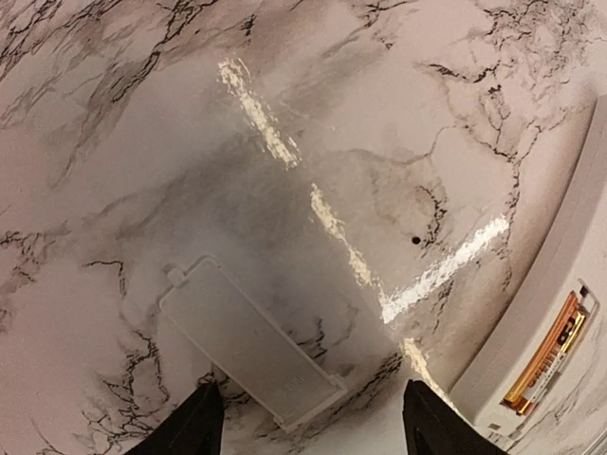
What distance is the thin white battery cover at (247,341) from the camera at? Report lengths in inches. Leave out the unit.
3.7

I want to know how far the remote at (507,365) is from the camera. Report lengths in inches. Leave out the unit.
3.3

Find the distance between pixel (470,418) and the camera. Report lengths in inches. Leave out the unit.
3.4

